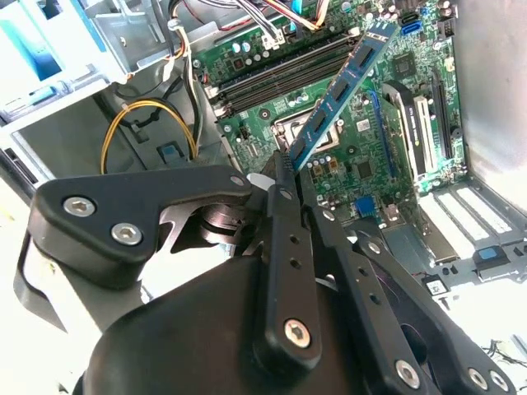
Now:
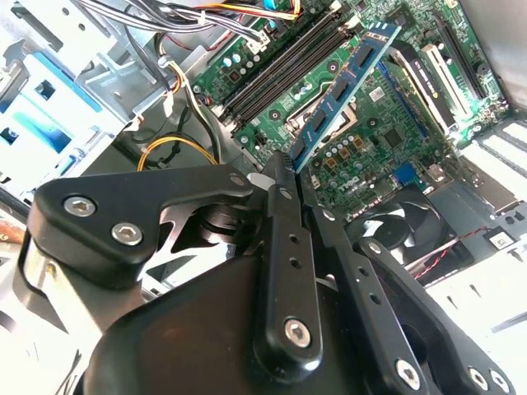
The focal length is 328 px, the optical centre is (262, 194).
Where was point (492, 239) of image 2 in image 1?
[428, 284]
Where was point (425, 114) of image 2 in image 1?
[401, 157]
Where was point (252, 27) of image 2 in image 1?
[272, 22]
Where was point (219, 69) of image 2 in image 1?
[225, 52]
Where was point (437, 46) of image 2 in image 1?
[427, 100]
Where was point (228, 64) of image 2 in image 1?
[236, 50]
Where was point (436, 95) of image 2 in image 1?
[417, 143]
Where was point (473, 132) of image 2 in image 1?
[432, 185]
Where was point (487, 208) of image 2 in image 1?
[428, 256]
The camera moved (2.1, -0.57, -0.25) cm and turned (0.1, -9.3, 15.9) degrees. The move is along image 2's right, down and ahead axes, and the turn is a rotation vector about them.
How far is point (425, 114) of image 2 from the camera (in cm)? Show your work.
In image 1: (401, 157)
Lens distortion: small
Corrected for the turn = (401, 157) rotated by (-0.1, 9.3, -15.9) degrees = (451, 107)
Parallax in x = 451 - 425 = 26 px
Pixels from centre = 451 - 262 = 189 px
Depth = (focal length * move right - pixels from centre * move ahead) / parallax = (328 * 2.1 - 189 * (-0.25)) / 26 = (688.8 - (-47.25)) / 26 = 736.05 / 26 = 28.3 cm
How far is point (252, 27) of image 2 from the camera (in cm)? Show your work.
In image 1: (272, 22)
Lens distortion: small
Corrected for the turn = (272, 22) rotated by (-0.1, 9.3, -15.9) degrees = (277, 18)
Parallax in x = 277 - 252 = 25 px
Pixels from centre = 277 - 262 = 15 px
Depth = (focal length * move right - pixels from centre * move ahead) / parallax = (328 * 2.1 - 15 * (-0.25)) / 25 = (688.8 - (-3.75)) / 25 = 692.55 / 25 = 27.7 cm
